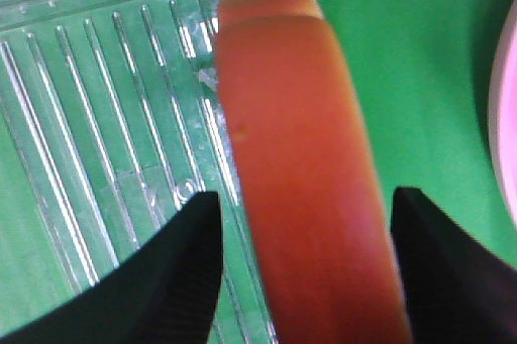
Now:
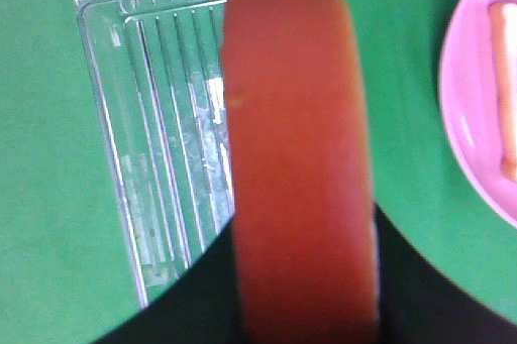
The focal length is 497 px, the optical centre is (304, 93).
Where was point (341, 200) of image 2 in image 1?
moved
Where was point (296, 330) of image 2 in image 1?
moved
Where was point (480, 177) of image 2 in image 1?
out of view
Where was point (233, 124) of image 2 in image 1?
moved
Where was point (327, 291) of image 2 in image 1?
moved
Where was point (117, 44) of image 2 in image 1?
out of view
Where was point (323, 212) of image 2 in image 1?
moved
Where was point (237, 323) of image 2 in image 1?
on the gripper
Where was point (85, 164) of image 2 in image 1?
out of view
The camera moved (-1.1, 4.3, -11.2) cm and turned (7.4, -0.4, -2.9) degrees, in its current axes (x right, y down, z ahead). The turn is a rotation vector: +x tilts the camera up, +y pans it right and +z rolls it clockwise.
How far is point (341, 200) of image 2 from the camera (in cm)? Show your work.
In image 1: it moved, so can't triangulate
Estimated depth ≈ 6.5 cm
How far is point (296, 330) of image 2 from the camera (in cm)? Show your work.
In image 1: it moved, so can't triangulate
Estimated depth ≈ 6.5 cm
